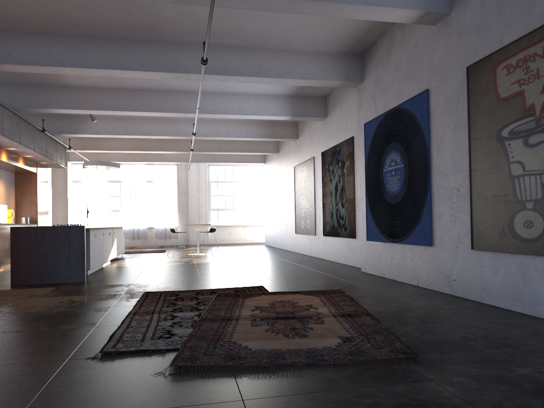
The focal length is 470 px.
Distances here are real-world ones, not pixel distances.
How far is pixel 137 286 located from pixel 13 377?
4.40 meters

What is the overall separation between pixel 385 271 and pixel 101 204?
16.6 metres

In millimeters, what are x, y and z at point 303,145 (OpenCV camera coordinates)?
(320, -2013, 13724)

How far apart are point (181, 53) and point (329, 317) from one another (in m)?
5.48

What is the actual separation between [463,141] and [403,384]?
368 centimetres

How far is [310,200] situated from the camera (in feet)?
42.7

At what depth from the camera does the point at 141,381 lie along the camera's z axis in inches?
111

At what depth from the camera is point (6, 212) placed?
12.2 m

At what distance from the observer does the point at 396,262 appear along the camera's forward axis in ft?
24.1

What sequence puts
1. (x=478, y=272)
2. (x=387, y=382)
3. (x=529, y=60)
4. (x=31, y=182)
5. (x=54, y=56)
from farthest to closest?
1. (x=31, y=182)
2. (x=54, y=56)
3. (x=478, y=272)
4. (x=529, y=60)
5. (x=387, y=382)

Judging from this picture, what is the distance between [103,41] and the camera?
7587 mm

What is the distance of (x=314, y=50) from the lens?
8.29 m

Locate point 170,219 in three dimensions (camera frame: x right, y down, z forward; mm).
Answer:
(-5583, 222, 21569)

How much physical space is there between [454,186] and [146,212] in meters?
17.9

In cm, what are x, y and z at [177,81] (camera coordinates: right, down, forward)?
(-242, -281, 991)

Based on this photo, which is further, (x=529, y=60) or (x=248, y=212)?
(x=248, y=212)

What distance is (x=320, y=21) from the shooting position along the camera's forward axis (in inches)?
280

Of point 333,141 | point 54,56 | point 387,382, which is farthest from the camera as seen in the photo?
point 333,141

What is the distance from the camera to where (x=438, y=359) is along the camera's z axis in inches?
124

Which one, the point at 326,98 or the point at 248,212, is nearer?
the point at 326,98

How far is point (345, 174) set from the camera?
10.2m

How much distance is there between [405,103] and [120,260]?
30.3 feet

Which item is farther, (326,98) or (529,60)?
(326,98)
